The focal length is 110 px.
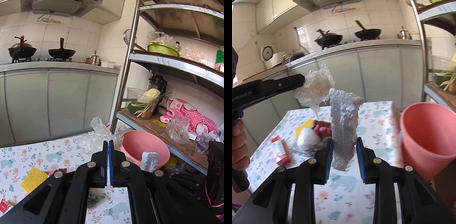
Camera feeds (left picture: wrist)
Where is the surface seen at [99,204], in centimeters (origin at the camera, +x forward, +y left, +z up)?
(18.7, 3.0, -22.7)

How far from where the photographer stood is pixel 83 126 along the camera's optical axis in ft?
3.904

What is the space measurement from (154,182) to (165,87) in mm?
727

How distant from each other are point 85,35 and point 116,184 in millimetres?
1704

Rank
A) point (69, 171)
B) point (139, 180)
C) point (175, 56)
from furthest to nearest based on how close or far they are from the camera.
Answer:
point (175, 56), point (69, 171), point (139, 180)

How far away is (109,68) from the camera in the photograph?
107.9 cm

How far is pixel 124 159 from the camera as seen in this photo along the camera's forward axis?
88 millimetres

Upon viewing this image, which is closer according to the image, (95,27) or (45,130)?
(45,130)

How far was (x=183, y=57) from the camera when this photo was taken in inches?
19.56

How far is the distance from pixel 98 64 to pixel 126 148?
1127 millimetres

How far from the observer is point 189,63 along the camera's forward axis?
34.3cm

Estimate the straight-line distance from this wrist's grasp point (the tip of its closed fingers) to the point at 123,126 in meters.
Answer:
1.027

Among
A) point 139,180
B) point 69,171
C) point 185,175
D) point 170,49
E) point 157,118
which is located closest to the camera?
point 139,180

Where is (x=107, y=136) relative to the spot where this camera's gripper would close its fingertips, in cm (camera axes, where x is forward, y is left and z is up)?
(2.0, 0.1, 0.7)

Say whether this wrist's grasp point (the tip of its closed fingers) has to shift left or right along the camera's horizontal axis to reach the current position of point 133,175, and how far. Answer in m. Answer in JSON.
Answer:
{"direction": "right", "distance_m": 0.020}

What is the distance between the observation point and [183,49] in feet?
2.000

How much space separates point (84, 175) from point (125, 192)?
25.3cm

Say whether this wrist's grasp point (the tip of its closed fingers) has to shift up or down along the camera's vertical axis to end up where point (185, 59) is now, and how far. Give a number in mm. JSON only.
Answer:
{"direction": "up", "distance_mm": 283}

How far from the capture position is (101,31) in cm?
134.7

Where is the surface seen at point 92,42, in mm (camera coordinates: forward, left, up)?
(1353, 292, 1067)

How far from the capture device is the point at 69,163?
293mm

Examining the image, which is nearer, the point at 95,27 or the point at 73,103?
the point at 73,103

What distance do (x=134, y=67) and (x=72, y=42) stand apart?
0.934 metres

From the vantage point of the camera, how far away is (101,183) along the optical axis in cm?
6.3

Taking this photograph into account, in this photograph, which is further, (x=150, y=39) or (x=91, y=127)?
(x=91, y=127)

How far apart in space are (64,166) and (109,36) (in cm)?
158.8

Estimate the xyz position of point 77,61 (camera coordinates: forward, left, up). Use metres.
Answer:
(1.354, 0.487, 0.732)
